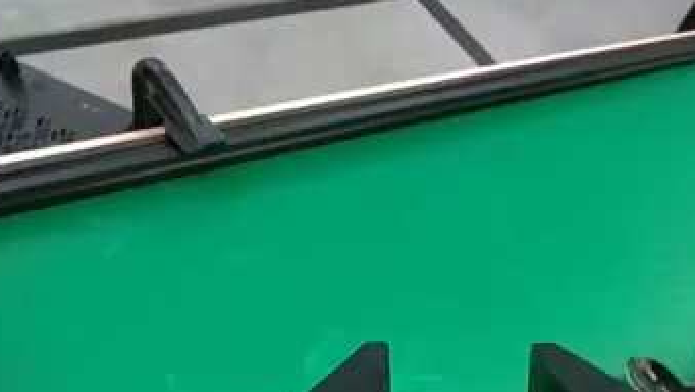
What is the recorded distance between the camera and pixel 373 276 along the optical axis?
362 millimetres

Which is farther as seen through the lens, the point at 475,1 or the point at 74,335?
the point at 475,1

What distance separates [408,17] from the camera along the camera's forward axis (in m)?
2.070

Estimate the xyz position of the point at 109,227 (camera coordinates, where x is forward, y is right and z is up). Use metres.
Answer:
(0.358, -0.125, -0.017)

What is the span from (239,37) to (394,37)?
447 millimetres

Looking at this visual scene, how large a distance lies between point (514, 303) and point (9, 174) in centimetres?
27.8

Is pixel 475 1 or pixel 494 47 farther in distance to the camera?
pixel 475 1

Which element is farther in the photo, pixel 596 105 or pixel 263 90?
pixel 263 90

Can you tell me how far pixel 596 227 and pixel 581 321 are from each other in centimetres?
7.9

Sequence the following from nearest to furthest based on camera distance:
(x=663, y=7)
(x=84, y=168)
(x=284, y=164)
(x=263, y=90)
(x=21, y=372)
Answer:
(x=21, y=372) < (x=84, y=168) < (x=284, y=164) < (x=263, y=90) < (x=663, y=7)

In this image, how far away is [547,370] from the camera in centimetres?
9.1

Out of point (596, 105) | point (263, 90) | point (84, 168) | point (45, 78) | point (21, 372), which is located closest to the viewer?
point (21, 372)

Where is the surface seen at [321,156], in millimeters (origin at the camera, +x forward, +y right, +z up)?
(421, -15, 24)

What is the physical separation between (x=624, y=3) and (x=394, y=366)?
2401 millimetres

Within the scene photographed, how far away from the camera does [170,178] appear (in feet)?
1.268

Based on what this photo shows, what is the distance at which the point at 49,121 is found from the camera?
77.6 centimetres

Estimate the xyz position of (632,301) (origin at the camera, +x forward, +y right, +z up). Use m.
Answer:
(0.379, 0.171, -0.063)

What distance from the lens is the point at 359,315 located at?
1.126ft

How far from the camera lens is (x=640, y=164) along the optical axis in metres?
0.469

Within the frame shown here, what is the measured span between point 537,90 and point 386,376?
1.459 ft

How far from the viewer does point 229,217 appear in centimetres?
37.5

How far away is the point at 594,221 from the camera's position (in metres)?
0.421

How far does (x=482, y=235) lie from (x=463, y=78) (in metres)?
0.137
